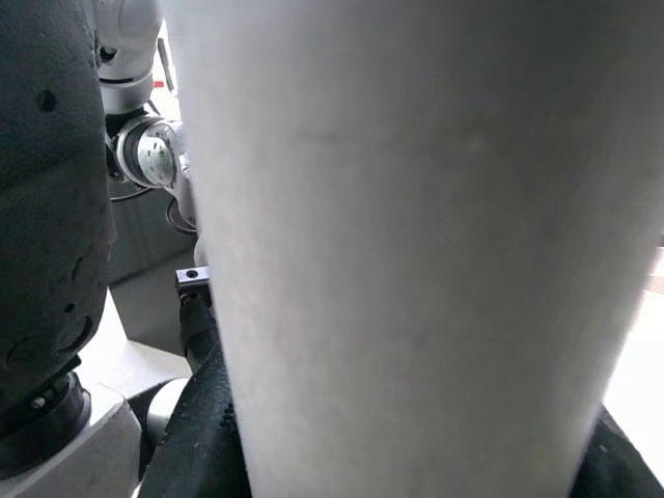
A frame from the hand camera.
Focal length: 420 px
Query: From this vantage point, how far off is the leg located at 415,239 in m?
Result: 0.054
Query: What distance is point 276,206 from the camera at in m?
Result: 0.060
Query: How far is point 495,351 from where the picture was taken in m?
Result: 0.056
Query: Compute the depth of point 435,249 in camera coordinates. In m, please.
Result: 0.054
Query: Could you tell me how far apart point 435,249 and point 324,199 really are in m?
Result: 0.016
